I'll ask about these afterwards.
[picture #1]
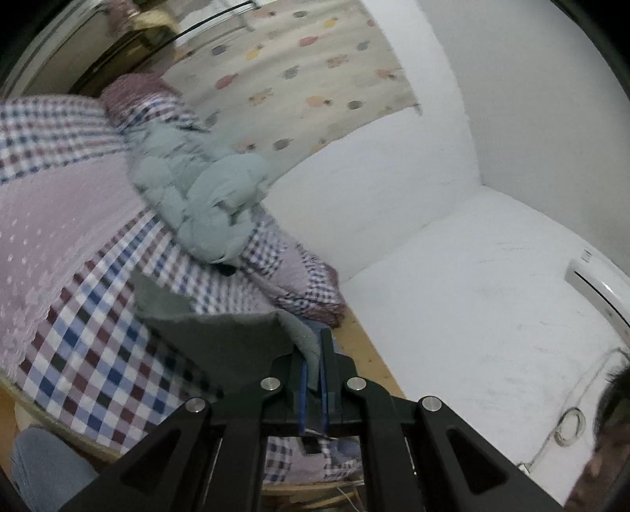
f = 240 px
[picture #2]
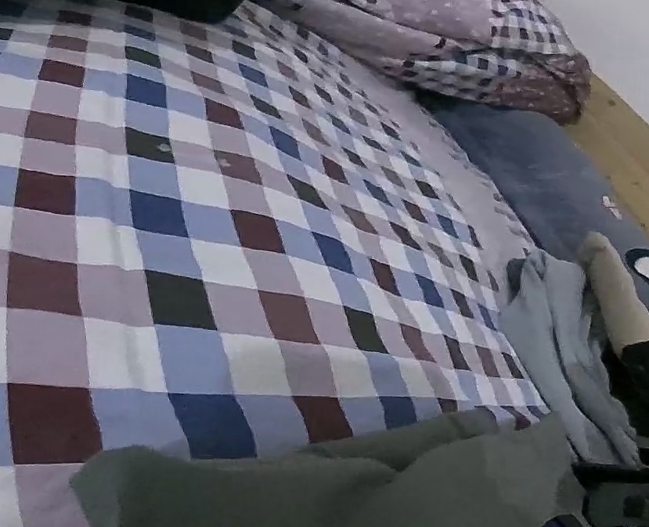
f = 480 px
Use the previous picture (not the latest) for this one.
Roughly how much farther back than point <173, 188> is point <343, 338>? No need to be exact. 37 in
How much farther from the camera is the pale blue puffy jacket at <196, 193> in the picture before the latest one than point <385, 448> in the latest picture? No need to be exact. 22 in
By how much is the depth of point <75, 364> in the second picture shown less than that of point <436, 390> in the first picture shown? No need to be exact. 39 in
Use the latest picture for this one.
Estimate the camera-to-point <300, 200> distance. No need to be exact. 11 in
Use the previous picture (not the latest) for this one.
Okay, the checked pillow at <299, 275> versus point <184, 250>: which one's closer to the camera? point <184, 250>
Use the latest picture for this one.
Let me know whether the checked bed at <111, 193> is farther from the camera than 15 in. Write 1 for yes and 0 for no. 0
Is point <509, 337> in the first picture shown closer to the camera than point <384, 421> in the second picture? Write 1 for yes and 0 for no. 0
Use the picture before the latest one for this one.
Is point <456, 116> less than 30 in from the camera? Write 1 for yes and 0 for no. 0
